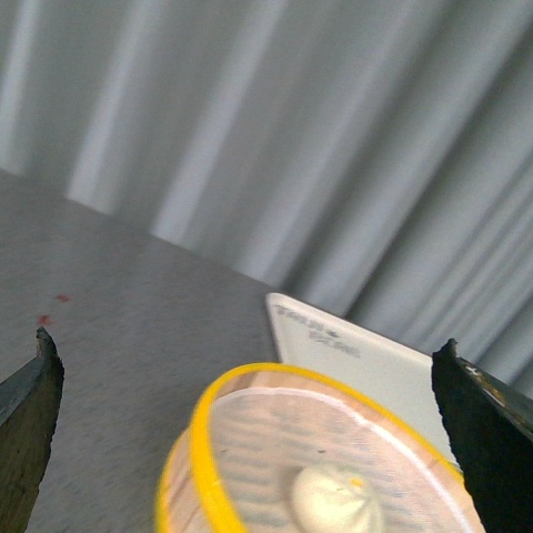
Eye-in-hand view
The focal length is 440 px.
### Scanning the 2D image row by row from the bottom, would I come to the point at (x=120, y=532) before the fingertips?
Yes.

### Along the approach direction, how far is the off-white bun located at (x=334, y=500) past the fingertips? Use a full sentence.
Ignoring sideways offset, the off-white bun located at (x=334, y=500) is ahead of the fingertips along the gripper's axis by 7.9 cm.

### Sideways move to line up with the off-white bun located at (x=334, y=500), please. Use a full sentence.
To line the gripper up with the off-white bun located at (x=334, y=500), it needs to move 6.9 cm to the right.

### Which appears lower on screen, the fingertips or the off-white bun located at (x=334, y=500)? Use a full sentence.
The off-white bun located at (x=334, y=500) is lower in the image.

